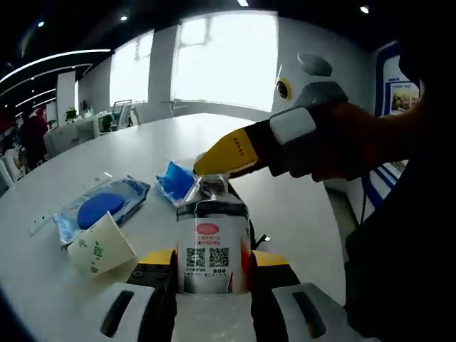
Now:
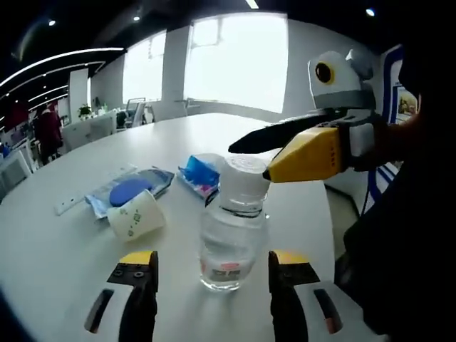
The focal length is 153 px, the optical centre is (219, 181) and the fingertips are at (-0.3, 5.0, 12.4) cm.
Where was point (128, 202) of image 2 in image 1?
[90, 229]
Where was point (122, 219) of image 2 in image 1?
[81, 252]
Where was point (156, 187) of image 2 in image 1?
[129, 203]
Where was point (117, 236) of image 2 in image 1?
[80, 272]
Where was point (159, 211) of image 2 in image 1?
[124, 241]
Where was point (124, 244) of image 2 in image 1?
[92, 277]
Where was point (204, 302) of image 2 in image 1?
out of view
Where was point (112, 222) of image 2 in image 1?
[72, 256]
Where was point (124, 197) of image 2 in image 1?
[93, 215]
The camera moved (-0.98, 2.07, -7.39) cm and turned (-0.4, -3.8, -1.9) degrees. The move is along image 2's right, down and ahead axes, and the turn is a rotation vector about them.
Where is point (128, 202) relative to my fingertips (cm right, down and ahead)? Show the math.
In image 1: (90, 229)
Lens distortion: too large to triangulate
Depth by eye: about 22.0 cm
Right of the camera: about -15.1 cm
Down from the camera: about 3.5 cm
From the fingertips = (right, down, depth) - fingertips = (-15.1, 3.5, 22.0) - (-0.3, 5.0, 12.4) = (-14.8, -1.5, 9.6) cm
Would closing now pinch that exact spot? no
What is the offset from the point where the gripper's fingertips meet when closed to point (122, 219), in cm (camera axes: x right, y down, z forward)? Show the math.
In image 1: (81, 252)
Lens distortion: too large to triangulate
Depth by eye: about 19.6 cm
Right of the camera: about -15.0 cm
Down from the camera: about 5.8 cm
From the fingertips = (right, down, depth) - fingertips = (-15.0, 5.8, 19.6) - (-0.3, 5.0, 12.4) = (-14.7, 0.8, 7.2) cm
Would closing now pinch that exact spot? no
